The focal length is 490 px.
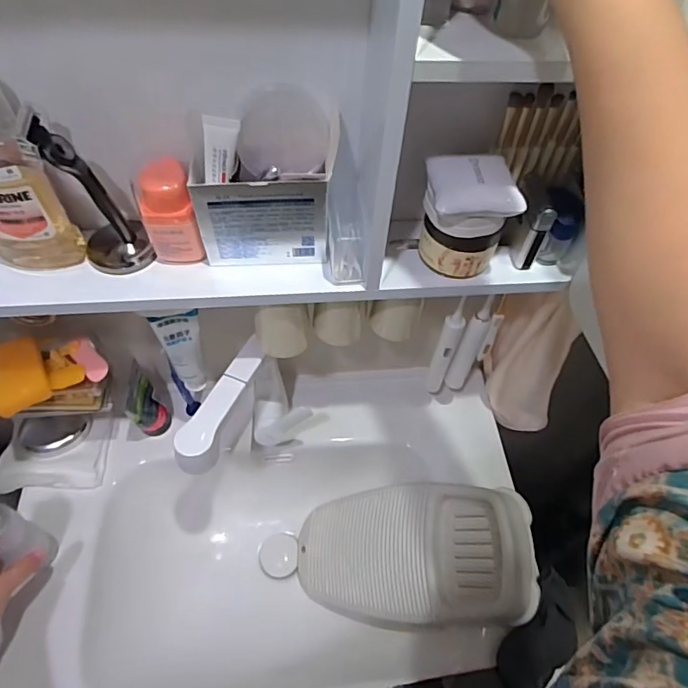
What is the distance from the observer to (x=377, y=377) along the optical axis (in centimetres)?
78.5

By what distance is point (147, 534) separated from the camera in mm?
754

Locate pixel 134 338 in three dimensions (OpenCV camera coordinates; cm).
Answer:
(-31.9, -0.9, 74.8)

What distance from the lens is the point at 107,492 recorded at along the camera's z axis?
70.4 cm

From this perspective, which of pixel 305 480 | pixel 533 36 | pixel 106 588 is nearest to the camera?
pixel 533 36

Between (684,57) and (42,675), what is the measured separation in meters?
0.828

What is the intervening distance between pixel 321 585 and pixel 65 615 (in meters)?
0.338

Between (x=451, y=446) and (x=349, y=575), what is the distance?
9.68 inches

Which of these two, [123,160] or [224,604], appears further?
[224,604]

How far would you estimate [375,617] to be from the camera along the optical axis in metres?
0.666

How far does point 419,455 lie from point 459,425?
0.285 ft

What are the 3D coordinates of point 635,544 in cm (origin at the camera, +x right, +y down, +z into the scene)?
(12.2, 8.4, 20.3)

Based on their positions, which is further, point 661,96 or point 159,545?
point 159,545

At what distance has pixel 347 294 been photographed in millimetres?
488

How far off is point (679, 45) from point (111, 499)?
30.61 inches

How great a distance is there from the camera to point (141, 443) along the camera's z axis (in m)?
0.761

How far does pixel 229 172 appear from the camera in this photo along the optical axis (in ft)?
1.375

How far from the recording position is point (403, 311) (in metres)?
0.577

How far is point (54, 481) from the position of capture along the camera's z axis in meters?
0.699

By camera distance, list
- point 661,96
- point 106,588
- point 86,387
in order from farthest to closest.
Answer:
point 106,588, point 86,387, point 661,96

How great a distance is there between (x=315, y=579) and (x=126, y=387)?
39.7 cm

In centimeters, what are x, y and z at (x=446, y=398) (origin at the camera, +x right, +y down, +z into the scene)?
(17.0, 9.1, 80.4)

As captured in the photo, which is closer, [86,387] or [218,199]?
[218,199]
